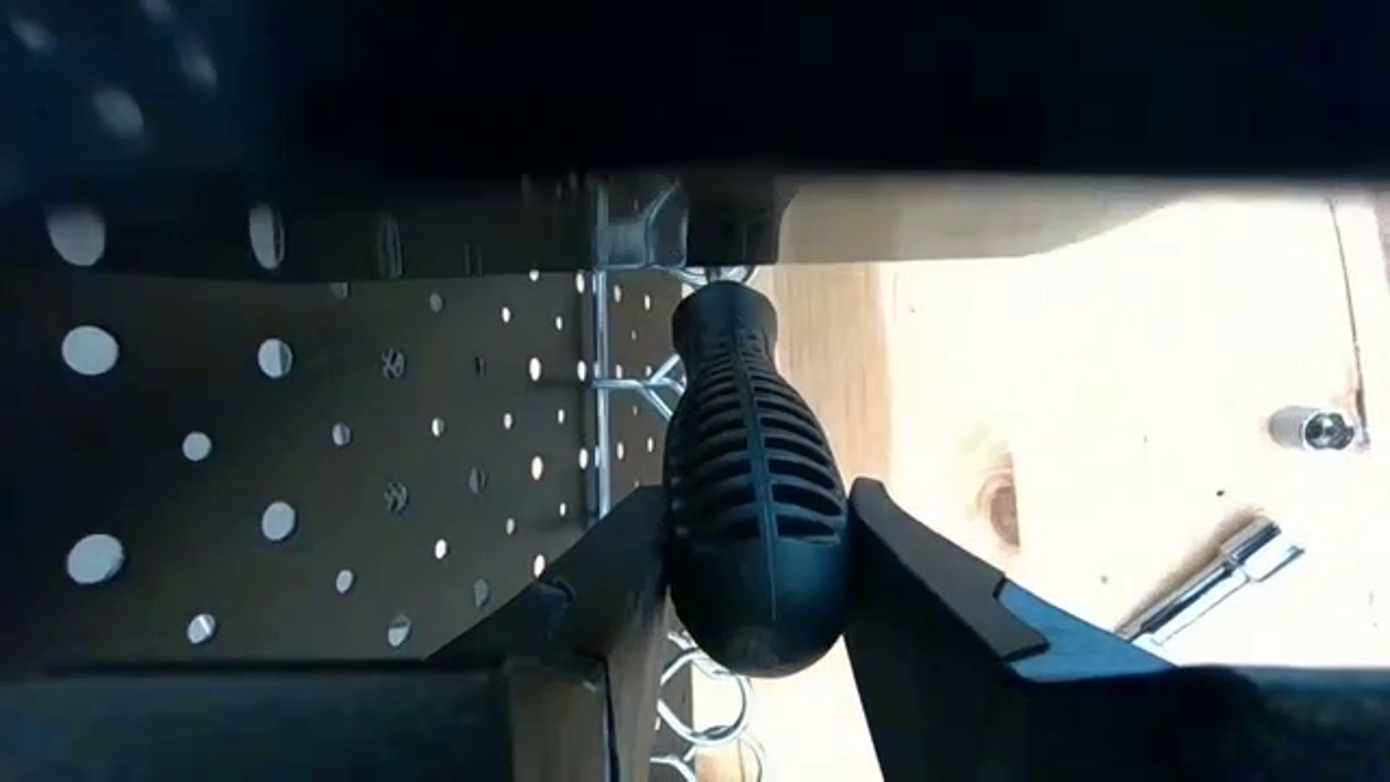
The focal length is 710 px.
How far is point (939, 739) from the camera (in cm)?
7.3
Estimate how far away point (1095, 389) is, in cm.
26.6
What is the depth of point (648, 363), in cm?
24.6
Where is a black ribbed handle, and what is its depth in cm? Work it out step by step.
Pixel: (754, 492)
Endpoints: (665, 481), (837, 476)
Size in the image = sqrt((837 - 665)^2 + (481 - 476)^2) = 172 px
Physical size: about 2.3 cm
Distance from the camera = focal length * physical size / size in the image = 710 * 2.3 / 172 = 9.5 cm
